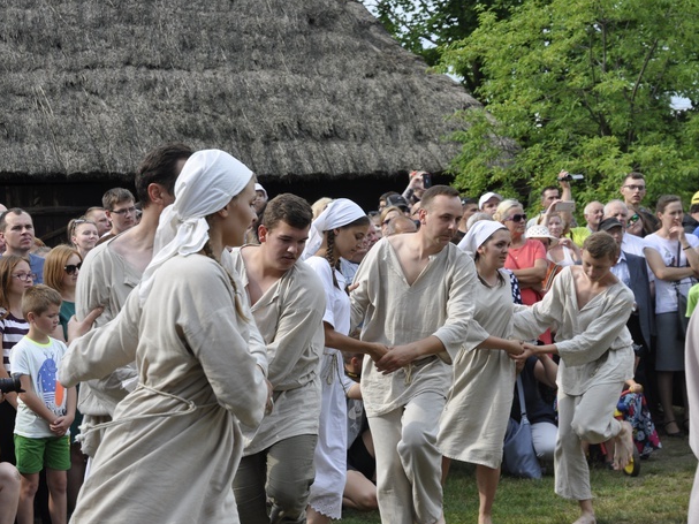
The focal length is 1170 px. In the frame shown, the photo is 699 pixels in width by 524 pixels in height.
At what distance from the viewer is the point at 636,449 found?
1009cm

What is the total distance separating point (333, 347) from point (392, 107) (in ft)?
41.5

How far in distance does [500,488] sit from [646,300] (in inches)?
121

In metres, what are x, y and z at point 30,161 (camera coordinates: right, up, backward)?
(-4.33, 1.36, -15.84)

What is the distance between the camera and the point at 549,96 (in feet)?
50.0

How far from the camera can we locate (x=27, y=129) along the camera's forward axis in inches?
636

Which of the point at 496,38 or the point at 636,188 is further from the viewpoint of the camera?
the point at 496,38

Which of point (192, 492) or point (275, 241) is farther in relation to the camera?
point (275, 241)

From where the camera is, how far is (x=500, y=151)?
15953mm

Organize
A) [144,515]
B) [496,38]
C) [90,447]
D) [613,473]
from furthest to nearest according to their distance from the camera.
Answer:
1. [496,38]
2. [613,473]
3. [90,447]
4. [144,515]

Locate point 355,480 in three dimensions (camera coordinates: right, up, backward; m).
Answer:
(0.04, -1.63, -8.72)

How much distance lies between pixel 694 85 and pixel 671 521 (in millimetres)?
8378

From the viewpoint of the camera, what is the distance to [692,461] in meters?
10.6

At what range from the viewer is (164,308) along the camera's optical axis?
3956 millimetres

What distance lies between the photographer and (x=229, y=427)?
4.14 meters

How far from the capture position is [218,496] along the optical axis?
160 inches

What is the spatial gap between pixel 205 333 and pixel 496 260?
4.75m

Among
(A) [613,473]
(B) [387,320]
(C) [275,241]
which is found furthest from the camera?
(A) [613,473]

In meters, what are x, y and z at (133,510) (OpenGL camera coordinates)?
(-0.73, -0.84, -3.93)

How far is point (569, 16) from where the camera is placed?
14810mm

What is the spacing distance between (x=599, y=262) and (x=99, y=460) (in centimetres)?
533

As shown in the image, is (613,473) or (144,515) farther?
(613,473)

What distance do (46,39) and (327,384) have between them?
40.7 ft
